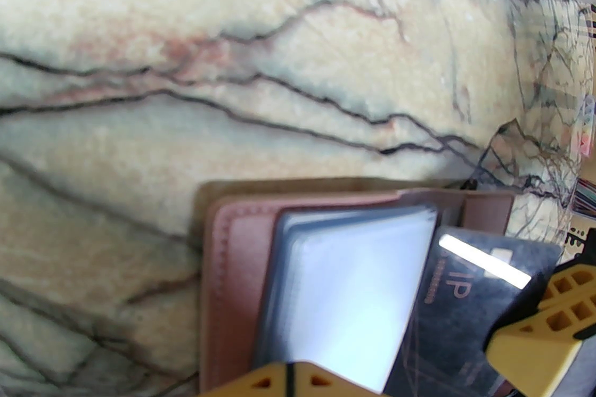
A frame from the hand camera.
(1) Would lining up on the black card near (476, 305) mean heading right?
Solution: Yes.
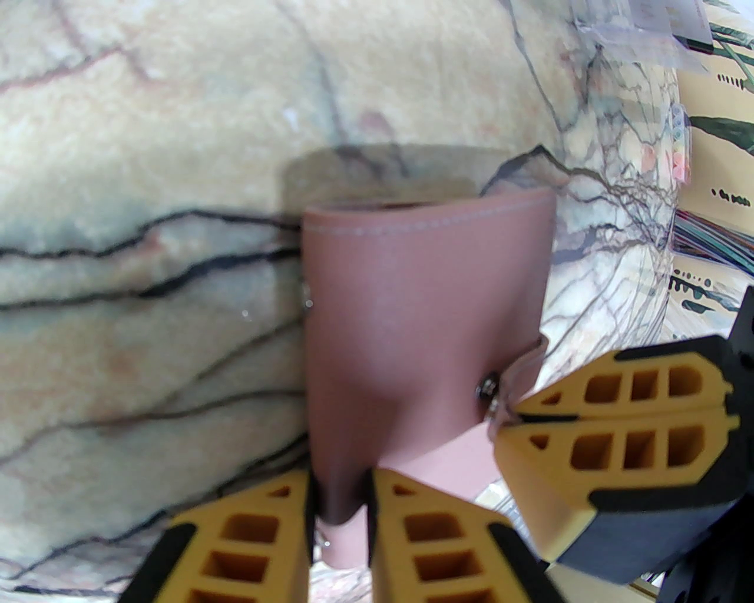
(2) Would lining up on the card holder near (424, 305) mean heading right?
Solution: Yes.
